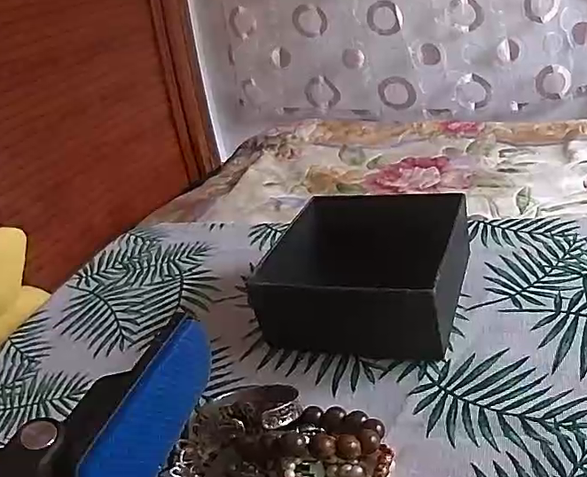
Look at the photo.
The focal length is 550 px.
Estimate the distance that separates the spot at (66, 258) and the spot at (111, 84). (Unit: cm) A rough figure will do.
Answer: 43 centimetres
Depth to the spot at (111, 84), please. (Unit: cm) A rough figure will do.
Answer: 126 centimetres
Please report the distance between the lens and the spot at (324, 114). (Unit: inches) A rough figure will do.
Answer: 94 inches
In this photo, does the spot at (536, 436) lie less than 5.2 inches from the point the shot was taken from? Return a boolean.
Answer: false
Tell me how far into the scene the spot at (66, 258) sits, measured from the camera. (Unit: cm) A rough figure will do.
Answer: 114 centimetres
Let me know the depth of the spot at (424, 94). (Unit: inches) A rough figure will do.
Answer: 85 inches
